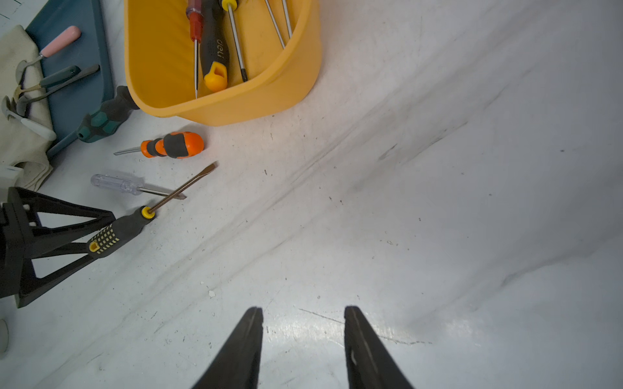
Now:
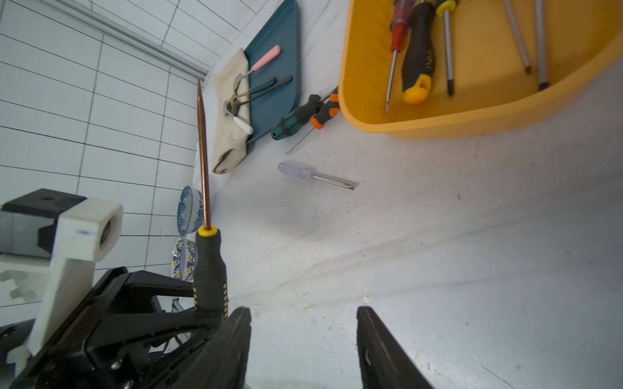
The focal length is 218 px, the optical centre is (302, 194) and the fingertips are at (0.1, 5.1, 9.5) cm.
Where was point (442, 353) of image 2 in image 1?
[274, 313]
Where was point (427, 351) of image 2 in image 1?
[264, 317]
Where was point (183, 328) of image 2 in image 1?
out of view
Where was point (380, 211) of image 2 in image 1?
[210, 201]
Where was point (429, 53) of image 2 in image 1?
[218, 43]
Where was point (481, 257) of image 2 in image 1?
[287, 219]
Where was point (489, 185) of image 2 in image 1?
[283, 157]
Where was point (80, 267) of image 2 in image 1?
out of view
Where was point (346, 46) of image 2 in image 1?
[127, 26]
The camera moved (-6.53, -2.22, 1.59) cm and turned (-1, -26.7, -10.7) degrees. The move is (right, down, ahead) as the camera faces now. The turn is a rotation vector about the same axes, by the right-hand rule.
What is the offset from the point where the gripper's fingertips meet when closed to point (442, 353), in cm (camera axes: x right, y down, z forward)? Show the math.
Match in image 1: (274, 313)
Lens distortion: small
Without the rotation = (274, 313) rotated by (1, 26.7, 10.7) degrees = (355, 313)
Disparity in x = 355 - 442 = -87 px
Pixels from centre = 355 - 302 = 53 px
Depth = (focal length · move right - pixels from centre · move ahead) / disparity = (218 · (-6.53) - 53 · 1.59) / (-87) = (-1423.54 - 84.27) / (-87) = -1507.81 / (-87) = 17.3 cm
Right of the camera ≈ 11.2 cm
Down from the camera ≈ 11.8 cm
Offset = (right, down, depth) - fingertips = (11.2, 11.8, 17.3) - (0.1, 5.1, 9.5) = (11.1, 6.7, 7.8) cm
Between the fingers? no
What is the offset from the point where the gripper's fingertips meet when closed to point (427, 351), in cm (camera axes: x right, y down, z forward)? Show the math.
Match in image 1: (264, 317)
Lens distortion: small
Without the rotation = (264, 317) rotated by (1, 26.7, 10.7) degrees = (345, 313)
Disparity in x = 345 - 427 = -82 px
Pixels from centre = 345 - 302 = 43 px
Depth = (focal length · move right - pixels from centre · move ahead) / disparity = (218 · (-6.53) - 43 · 1.59) / (-82) = (-1423.54 - 68.37) / (-82) = -1491.91 / (-82) = 18.2 cm
Right of the camera ≈ 10.5 cm
Down from the camera ≈ 12.3 cm
Offset = (right, down, depth) - fingertips = (10.5, 12.3, 18.2) - (0.1, 5.1, 9.5) = (10.4, 7.2, 8.7) cm
Between the fingers? no
